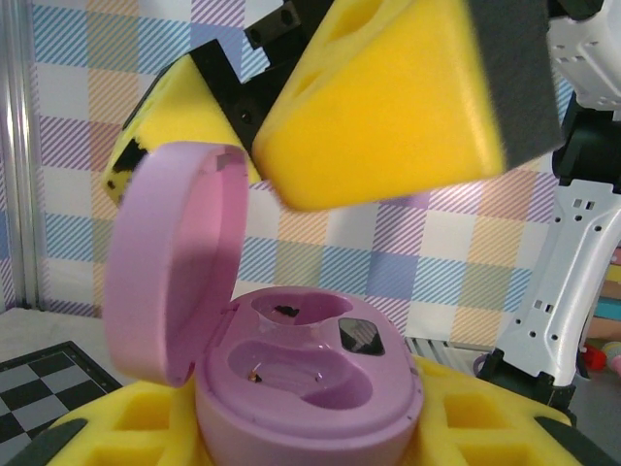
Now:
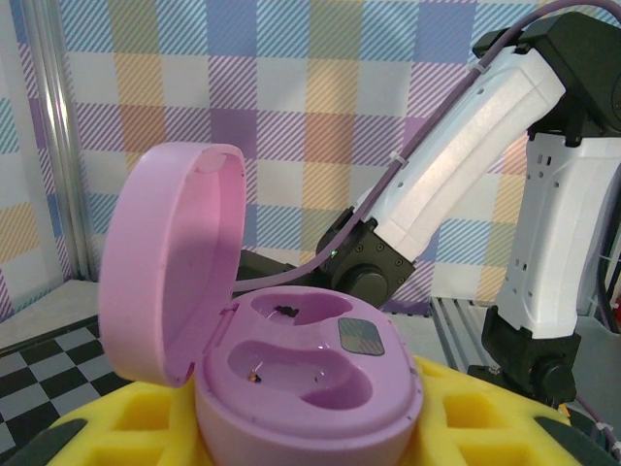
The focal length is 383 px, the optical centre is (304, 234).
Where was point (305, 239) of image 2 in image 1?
[278, 272]
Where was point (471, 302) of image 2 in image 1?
[445, 343]
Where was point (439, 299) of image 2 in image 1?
[413, 339]
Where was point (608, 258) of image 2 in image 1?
hidden
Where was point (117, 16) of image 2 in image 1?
[95, 32]
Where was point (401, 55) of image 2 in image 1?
hidden
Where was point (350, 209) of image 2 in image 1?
moved
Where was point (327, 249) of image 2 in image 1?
moved
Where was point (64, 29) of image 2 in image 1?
[35, 39]
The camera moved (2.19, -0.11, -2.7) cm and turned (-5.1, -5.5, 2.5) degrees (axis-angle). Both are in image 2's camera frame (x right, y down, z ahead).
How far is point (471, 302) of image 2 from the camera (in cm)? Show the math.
In image 1: (445, 343)
Lens distortion: small
Without the rotation = (445, 343) rotated by (5.1, 5.5, -2.5) degrees = (489, 304)
Disparity in x = 489 - 471 = 18 px
Pixels from centre = 489 - 304 = 185 px
Depth = (focal length × move right - pixels from centre × move ahead) / disparity = (383 × 2.19 - 185 × (-2.7)) / 18 = (838.77 - (-499.5)) / 18 = 1338.27 / 18 = 74.3 cm
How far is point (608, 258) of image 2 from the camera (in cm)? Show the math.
In image 1: hidden, so can't triangulate
Estimated depth ≈ 65.0 cm
